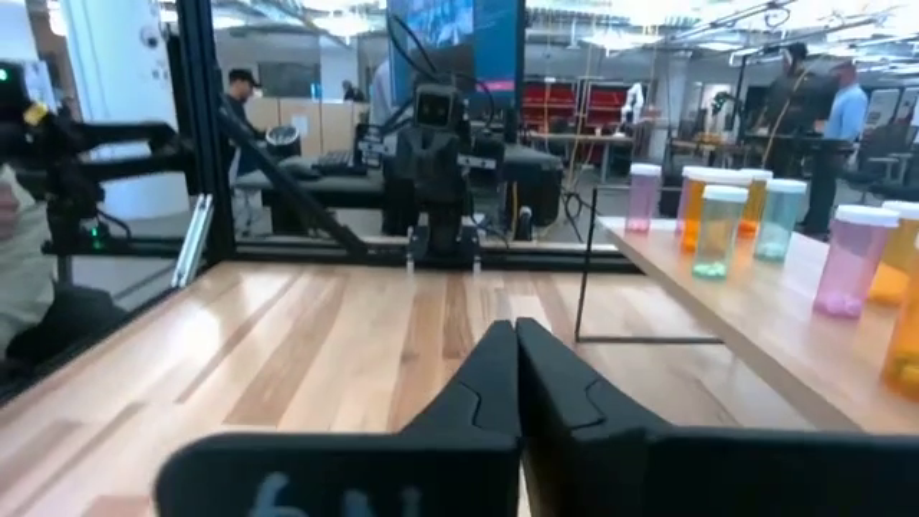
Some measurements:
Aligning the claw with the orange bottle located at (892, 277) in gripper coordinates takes 25.2 cm right and 5.5 cm down.
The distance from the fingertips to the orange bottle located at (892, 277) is 30.7 cm.
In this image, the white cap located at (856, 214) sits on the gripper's right.
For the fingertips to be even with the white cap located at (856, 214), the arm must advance 15.0 cm.
